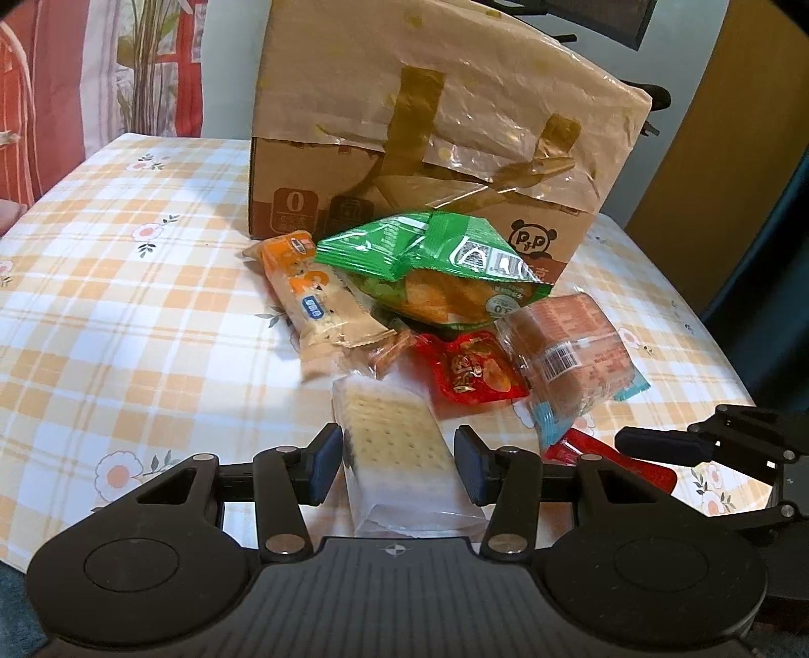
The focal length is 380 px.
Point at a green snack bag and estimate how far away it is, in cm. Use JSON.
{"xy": [442, 268], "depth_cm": 19.6}
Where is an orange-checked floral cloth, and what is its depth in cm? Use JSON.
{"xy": [147, 350], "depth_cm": 20.3}
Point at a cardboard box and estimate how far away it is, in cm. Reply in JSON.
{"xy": [425, 104], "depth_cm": 22.1}
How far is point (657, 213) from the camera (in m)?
0.711
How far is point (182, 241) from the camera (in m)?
0.278
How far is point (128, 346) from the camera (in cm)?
20.0
